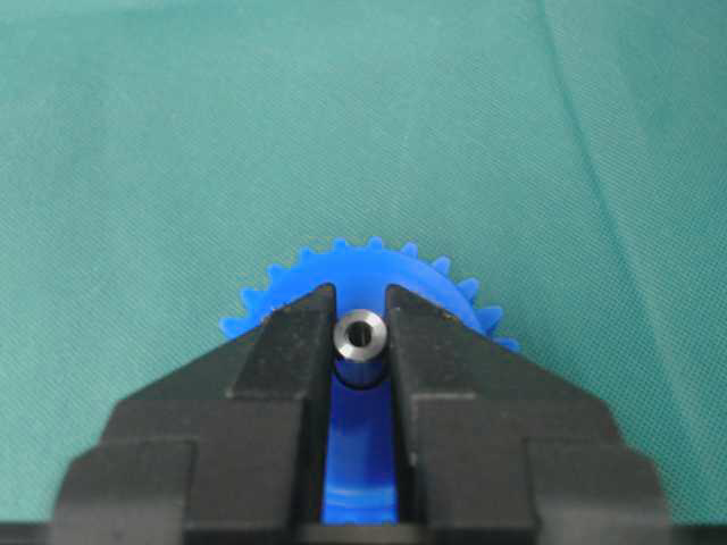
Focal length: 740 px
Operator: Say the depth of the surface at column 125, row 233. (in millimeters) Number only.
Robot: 233
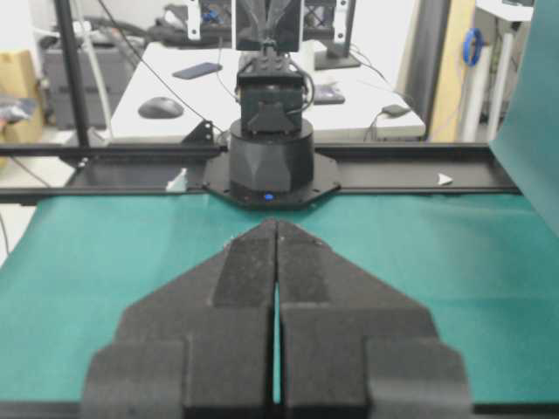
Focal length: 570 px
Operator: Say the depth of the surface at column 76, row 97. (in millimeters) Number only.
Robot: 941
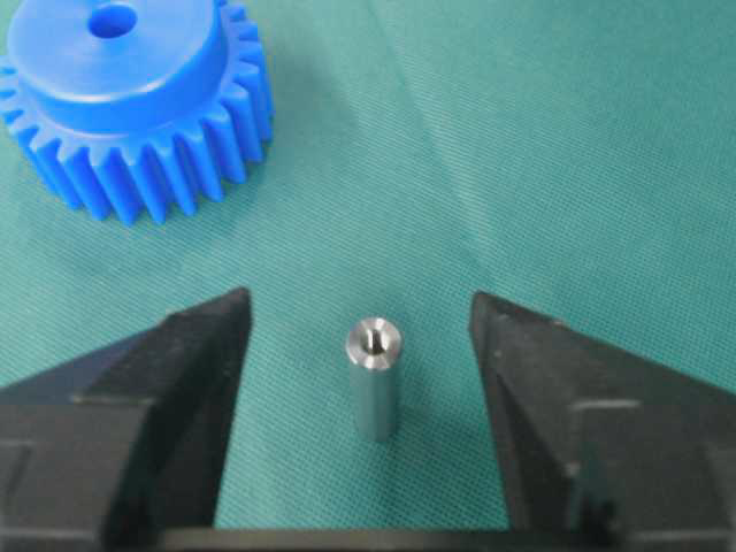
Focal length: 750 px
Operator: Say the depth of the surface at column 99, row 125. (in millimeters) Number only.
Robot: 202
